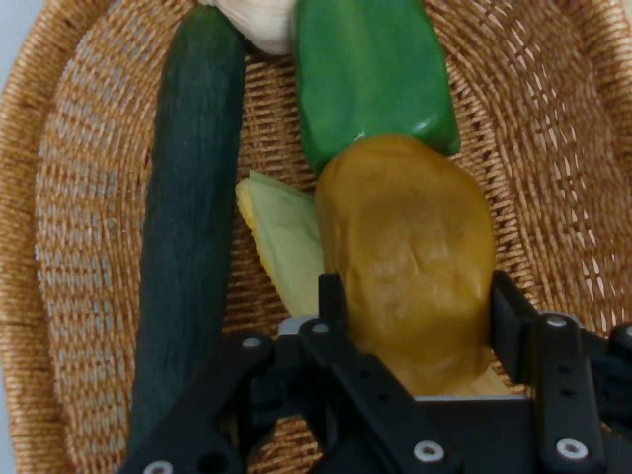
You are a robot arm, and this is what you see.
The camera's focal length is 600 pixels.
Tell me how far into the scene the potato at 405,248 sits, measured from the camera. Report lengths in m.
Around 0.172 m
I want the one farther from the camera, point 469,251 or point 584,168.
Point 584,168
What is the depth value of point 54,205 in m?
Around 0.273 m
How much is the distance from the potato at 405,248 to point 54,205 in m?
Around 0.177 m
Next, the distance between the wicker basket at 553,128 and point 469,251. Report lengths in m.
Around 0.098 m
